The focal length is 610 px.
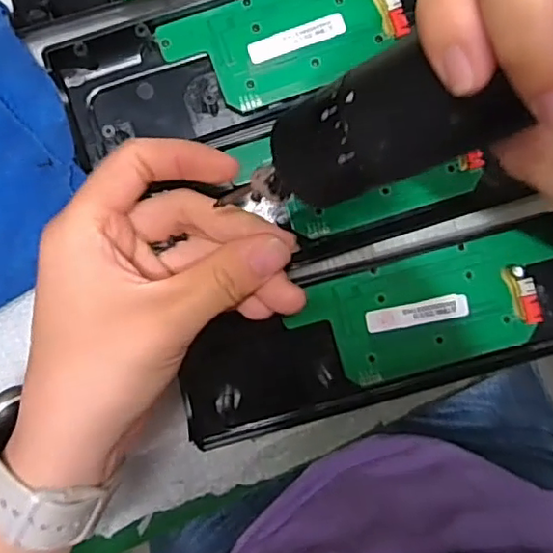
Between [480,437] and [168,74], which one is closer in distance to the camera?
[168,74]

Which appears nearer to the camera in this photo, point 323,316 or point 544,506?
point 323,316

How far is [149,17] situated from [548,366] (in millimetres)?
1088

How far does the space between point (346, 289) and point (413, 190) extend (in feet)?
0.188

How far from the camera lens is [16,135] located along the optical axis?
0.291 m

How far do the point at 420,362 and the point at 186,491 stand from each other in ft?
0.424

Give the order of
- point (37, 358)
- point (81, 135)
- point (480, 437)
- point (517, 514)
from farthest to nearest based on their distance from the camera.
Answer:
point (480, 437) → point (517, 514) → point (81, 135) → point (37, 358)

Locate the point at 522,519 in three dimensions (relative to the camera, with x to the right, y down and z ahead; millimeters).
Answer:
(158, 153, 411)

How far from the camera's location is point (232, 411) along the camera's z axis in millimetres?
298

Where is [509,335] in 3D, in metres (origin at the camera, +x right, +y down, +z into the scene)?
(0.111, 0.027, 0.296)

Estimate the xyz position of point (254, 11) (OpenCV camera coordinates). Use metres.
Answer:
(-0.011, -0.133, 0.289)

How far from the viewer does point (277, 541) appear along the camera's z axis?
432 millimetres

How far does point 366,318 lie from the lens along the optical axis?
0.293 meters

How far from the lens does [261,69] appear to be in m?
0.290

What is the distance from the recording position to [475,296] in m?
0.295

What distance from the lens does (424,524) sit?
0.402 metres

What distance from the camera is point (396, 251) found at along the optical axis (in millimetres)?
299

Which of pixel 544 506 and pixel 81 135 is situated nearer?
pixel 81 135

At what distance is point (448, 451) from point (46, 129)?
340 millimetres

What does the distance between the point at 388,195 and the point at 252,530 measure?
0.295 m

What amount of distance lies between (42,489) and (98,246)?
8.5cm

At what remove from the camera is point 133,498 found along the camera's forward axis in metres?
0.306

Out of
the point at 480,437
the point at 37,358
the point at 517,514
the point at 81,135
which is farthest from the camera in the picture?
the point at 480,437
